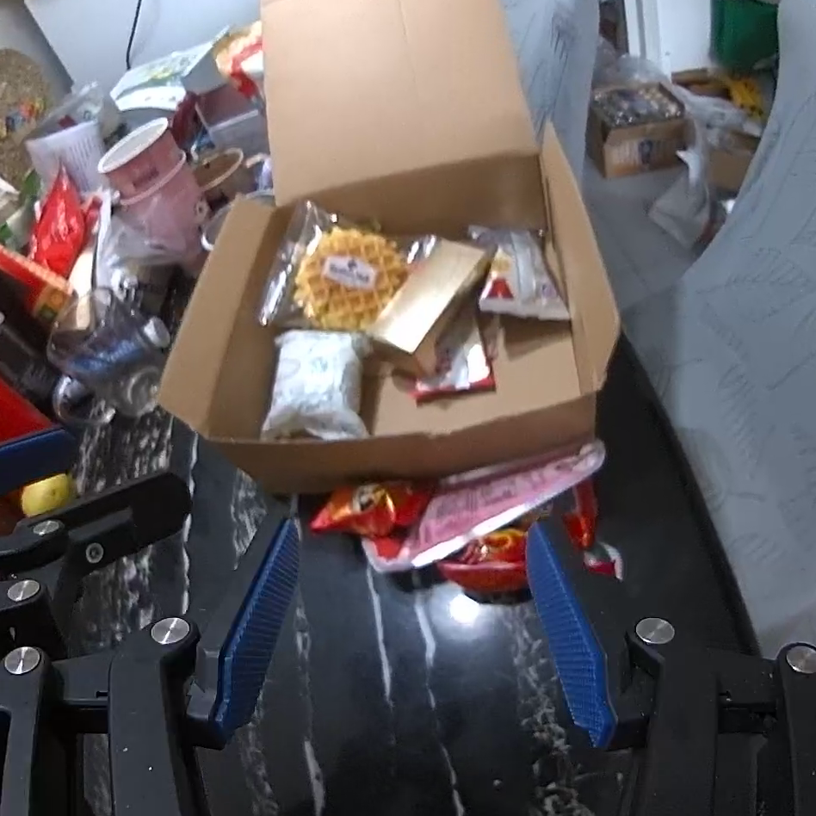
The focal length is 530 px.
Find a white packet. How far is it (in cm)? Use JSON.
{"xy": [317, 383], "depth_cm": 35.9}
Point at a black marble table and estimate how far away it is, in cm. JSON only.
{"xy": [416, 737], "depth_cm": 25.5}
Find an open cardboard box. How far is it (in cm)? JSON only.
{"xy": [390, 56], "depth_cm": 39.2}
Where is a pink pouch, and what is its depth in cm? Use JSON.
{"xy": [493, 500], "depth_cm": 28.9}
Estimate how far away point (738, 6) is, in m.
1.27
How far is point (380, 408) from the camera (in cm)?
38.8
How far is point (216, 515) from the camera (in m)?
0.38
